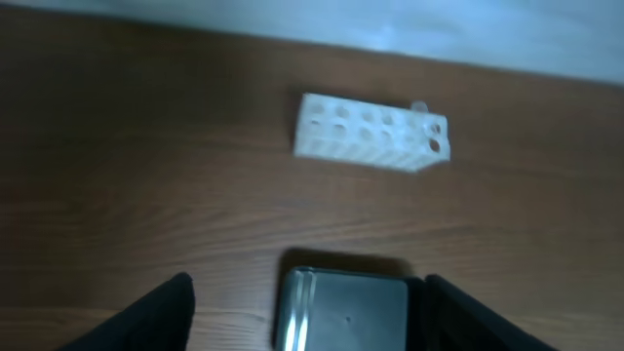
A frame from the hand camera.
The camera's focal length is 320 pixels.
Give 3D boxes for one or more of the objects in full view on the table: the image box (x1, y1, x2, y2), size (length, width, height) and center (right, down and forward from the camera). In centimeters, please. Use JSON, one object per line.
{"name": "white perforated plastic basket", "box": [294, 94, 450, 172], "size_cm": [18.6, 5.8, 9.0], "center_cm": [7.1, -4.9, 42.2]}

